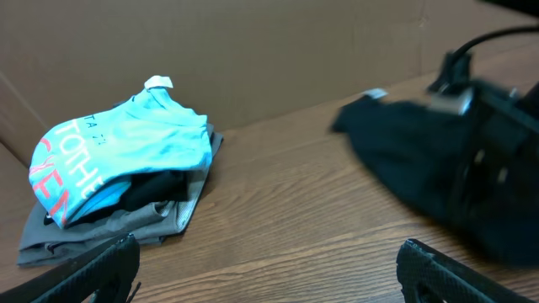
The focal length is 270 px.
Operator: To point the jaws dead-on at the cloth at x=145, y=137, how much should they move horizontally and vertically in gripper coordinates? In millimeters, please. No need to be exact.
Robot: left by 178 / down by 79
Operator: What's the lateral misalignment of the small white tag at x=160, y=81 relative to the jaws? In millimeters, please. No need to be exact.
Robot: left by 185
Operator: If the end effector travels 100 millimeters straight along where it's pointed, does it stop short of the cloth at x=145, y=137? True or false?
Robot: true
